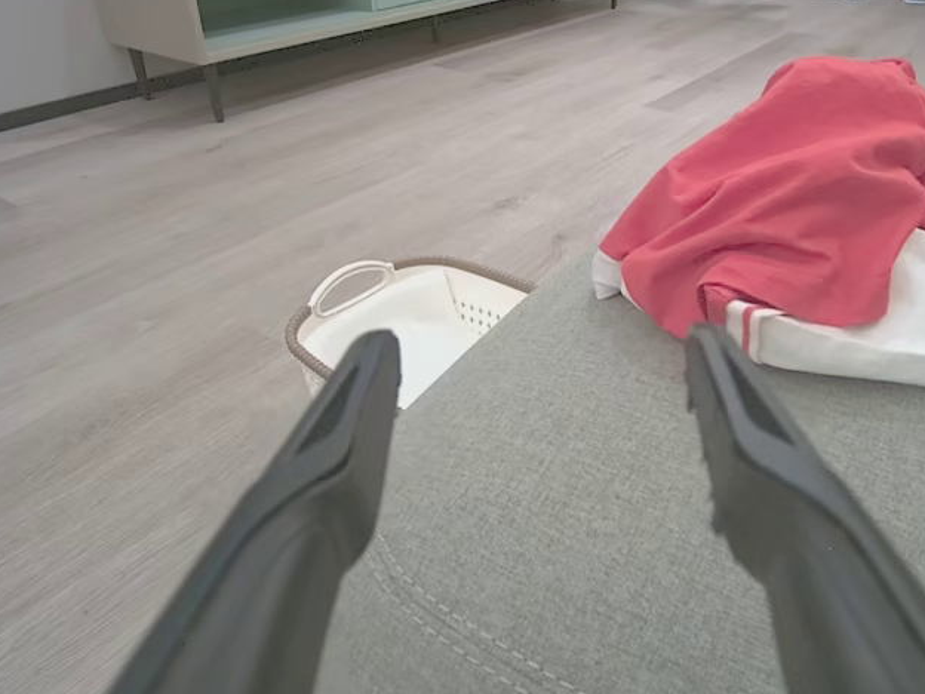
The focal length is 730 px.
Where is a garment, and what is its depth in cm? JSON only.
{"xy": [771, 220], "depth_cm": 30.1}
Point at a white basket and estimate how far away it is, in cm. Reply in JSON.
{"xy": [436, 301], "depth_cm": 84.7}
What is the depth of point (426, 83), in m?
2.079
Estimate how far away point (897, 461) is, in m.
0.265
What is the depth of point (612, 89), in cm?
204.4
